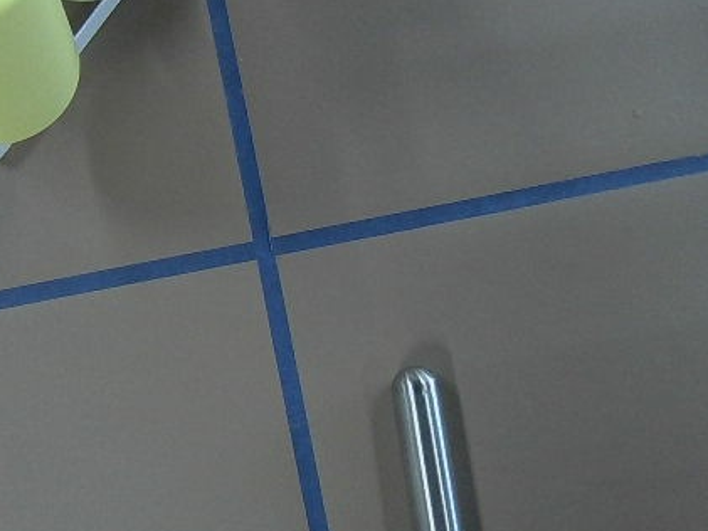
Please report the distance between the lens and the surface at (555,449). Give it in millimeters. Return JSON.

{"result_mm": 407}

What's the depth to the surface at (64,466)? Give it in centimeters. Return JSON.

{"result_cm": 38.5}

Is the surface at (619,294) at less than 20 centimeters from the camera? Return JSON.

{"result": false}

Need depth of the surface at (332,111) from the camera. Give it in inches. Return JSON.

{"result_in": 16.2}

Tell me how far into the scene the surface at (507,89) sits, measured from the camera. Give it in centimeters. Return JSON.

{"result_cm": 42.0}

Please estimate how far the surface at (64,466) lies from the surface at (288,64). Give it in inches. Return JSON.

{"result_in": 9.3}

